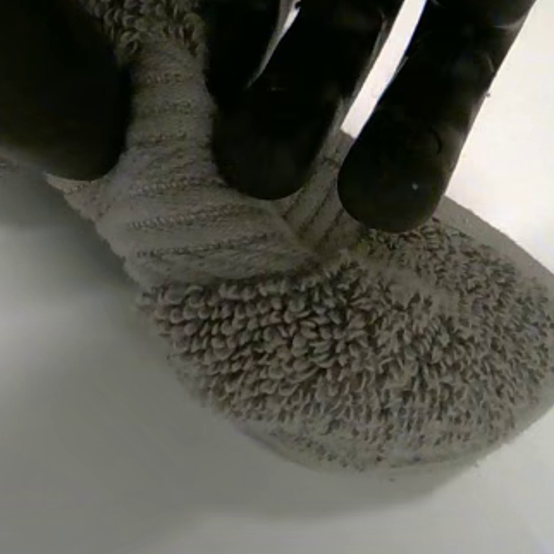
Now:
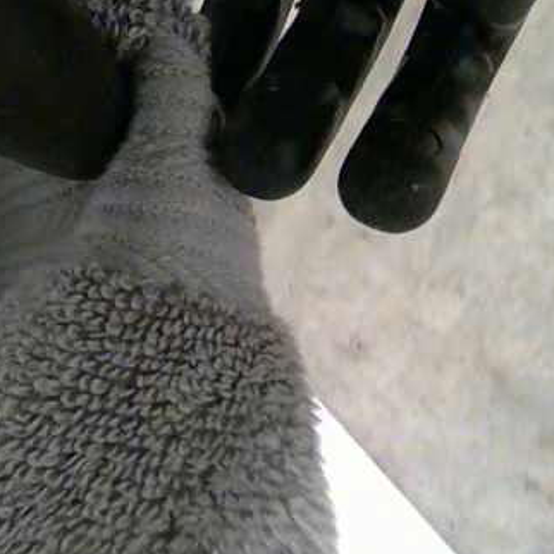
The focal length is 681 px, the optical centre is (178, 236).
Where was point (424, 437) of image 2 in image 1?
out of view
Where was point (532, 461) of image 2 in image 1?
out of view
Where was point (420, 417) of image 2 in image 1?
out of view
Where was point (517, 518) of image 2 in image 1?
out of view
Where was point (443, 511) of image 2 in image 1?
out of view
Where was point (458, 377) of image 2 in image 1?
out of view
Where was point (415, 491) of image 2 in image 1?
out of view
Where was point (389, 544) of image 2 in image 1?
out of view
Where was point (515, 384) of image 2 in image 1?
out of view
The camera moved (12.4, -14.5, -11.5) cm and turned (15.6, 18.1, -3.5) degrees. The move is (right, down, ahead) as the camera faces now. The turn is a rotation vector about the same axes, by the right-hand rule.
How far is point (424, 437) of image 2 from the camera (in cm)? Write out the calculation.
In image 1: out of view, so can't triangulate
Estimated depth ≈ 67.8 cm
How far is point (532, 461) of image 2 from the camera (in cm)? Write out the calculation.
In image 1: out of view, so can't triangulate
Estimated depth ≈ 62.5 cm
